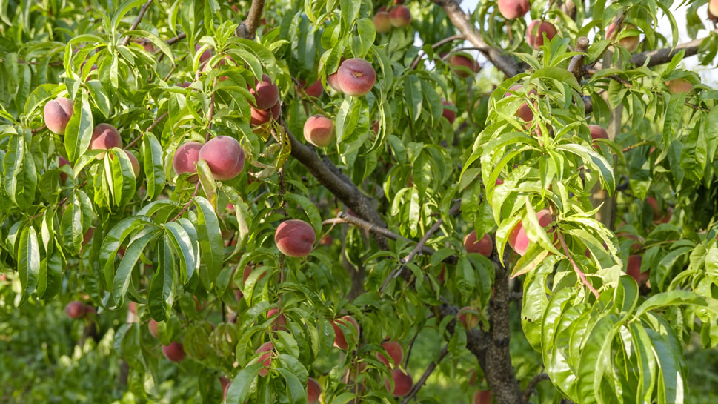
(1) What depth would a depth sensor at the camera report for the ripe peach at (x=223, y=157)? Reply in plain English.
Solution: It's roughly 1.31 m from the lens.
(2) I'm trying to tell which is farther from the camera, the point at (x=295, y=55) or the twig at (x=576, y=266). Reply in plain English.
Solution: the point at (x=295, y=55)
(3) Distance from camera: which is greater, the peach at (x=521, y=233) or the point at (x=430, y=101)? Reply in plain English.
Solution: I'd go with the point at (x=430, y=101).
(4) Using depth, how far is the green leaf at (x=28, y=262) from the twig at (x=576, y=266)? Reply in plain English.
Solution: Roughly 0.79 m.
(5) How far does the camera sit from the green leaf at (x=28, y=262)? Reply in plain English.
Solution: Roughly 1.35 m.
